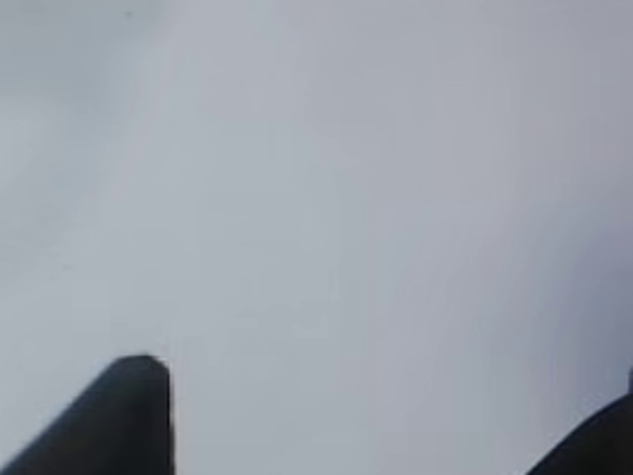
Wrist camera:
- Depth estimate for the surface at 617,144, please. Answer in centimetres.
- 26.3 cm
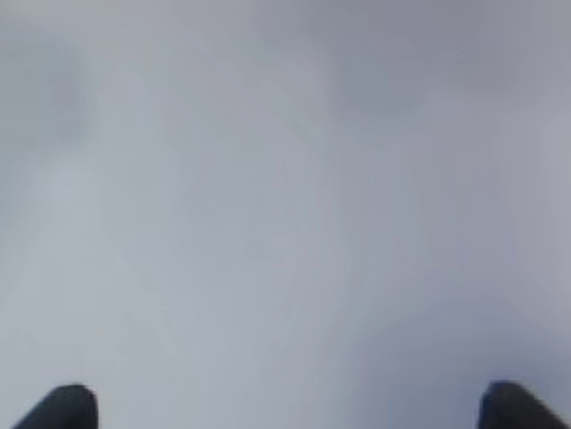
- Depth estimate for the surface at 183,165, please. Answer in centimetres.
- 25.8 cm
